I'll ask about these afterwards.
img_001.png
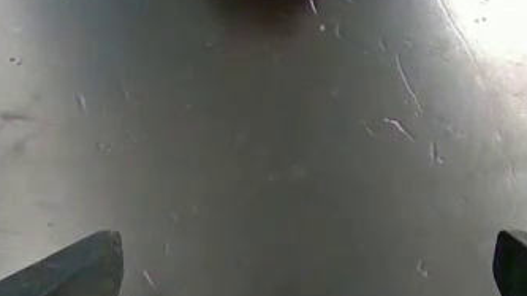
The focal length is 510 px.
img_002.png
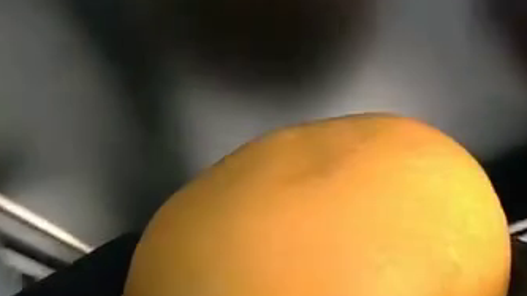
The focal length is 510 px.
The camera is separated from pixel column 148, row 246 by 0.078 meters.
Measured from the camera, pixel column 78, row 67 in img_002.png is 0.120 meters away.
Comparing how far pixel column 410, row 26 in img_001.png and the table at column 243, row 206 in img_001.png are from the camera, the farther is pixel column 410, row 26 in img_001.png.
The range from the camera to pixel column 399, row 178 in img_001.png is 0.211 meters.
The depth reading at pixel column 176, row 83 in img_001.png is 0.205 meters.
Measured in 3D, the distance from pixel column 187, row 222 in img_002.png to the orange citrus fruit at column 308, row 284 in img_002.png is 0.020 meters.
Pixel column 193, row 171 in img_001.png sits 0.192 meters from the camera.
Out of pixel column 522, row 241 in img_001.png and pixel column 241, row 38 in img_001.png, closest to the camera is pixel column 522, row 241 in img_001.png.
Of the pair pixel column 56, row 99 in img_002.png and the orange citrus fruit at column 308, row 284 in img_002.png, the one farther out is pixel column 56, row 99 in img_002.png.
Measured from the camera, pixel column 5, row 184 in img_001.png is 0.175 meters away.
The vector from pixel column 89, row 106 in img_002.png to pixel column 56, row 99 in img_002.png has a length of 0.008 meters.
